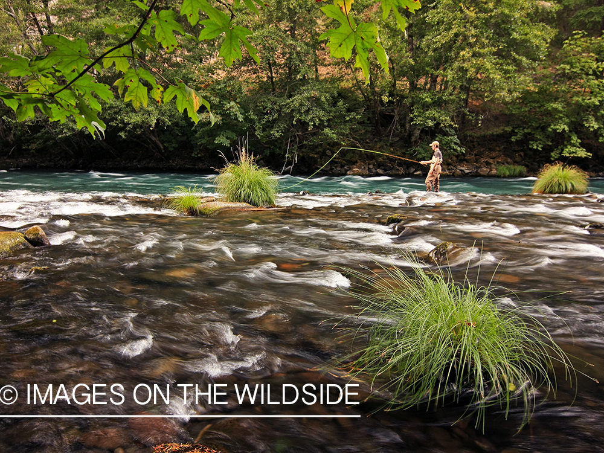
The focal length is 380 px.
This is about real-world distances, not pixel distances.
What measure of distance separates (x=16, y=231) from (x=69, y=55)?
582cm

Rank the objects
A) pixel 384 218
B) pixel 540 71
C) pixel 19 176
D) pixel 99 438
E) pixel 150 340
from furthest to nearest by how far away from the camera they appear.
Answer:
pixel 540 71 > pixel 19 176 > pixel 384 218 > pixel 150 340 > pixel 99 438

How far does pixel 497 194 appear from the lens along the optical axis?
47.9 feet

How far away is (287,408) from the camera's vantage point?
7.26 feet

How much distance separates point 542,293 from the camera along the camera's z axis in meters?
3.91

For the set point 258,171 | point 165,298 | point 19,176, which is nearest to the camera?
point 165,298

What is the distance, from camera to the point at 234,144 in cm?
2435

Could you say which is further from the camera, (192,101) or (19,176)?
(19,176)

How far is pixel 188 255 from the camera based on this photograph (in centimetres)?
512

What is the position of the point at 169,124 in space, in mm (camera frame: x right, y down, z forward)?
(-7204, -5558, 20476)

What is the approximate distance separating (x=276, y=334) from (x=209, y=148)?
24.0m

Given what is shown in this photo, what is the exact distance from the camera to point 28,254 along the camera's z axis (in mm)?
4629

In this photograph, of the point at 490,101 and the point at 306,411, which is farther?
the point at 490,101

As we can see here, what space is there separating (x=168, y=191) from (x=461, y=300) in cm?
1385

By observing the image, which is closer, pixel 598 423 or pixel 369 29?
pixel 369 29

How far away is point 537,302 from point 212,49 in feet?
72.7

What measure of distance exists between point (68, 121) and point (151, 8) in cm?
2160

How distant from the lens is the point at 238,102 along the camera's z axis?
21577mm

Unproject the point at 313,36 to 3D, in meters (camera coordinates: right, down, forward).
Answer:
(0.67, -10.95, 21.98)

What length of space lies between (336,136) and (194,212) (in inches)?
567

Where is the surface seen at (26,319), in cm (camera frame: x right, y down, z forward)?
(-219, 74, 297)

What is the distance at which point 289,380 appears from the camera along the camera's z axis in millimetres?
2434

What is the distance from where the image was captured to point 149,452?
181 cm
